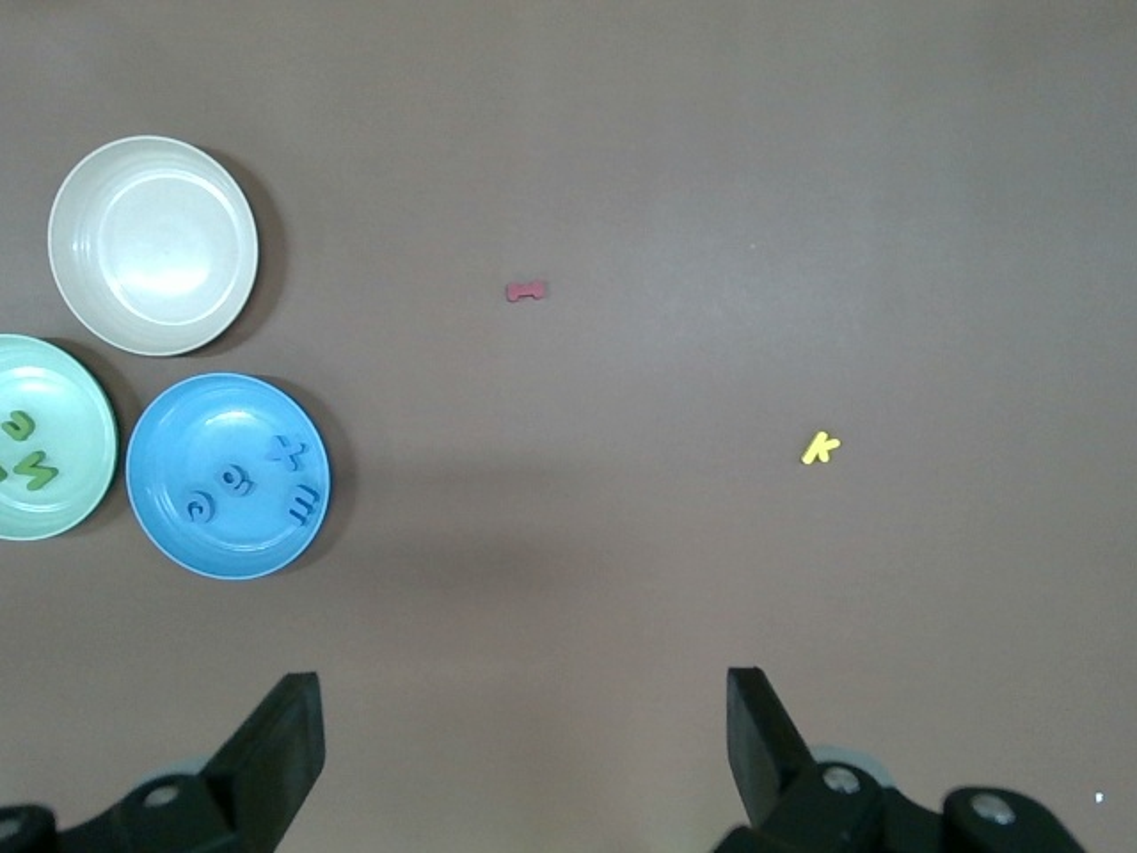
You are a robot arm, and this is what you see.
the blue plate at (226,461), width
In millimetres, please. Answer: My estimate is 195 millimetres.
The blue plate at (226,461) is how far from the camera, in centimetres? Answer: It's 66.3 centimetres away.
